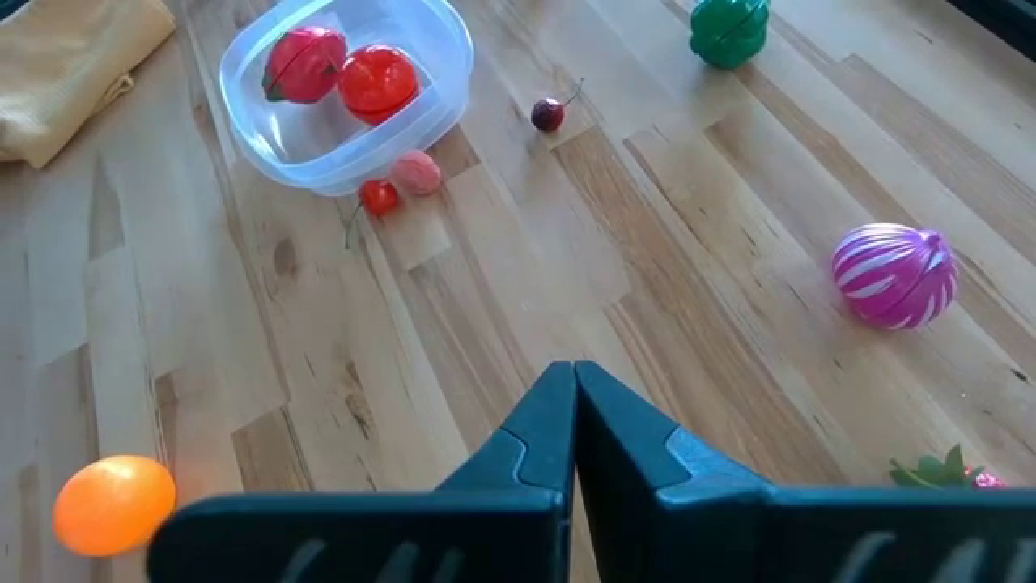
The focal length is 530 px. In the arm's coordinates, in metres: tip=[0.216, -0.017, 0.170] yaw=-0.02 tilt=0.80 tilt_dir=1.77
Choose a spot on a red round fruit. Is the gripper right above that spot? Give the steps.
Red round fruit: at (308, 55)
Spot straight below the gripper: (620, 472)
Offset right in the image ≈ -0.206 m
Offset up in the image ≈ 0.289 m
Image right, in the arm's axes = (cos(yaw), sin(yaw)) = (cos(-0.02), sin(-0.02)) = (1.000, -0.020)
Image up, in the arm's axes = (-sin(yaw), cos(yaw)) = (0.020, 1.000)
Move = offset right · image right + offset up · image up = -0.206 · (1.000, -0.020) + 0.289 · (0.020, 1.000) = (-0.200, 0.293) m
Goal = tip + move = (0.216, -0.017) + (-0.200, 0.293) = (0.016, 0.276) m
Length of the move = √((-0.200)² + 0.293²) = 0.355 m
Lined up (within 0.02 m)? 0.355 ≥ 0.02, so no
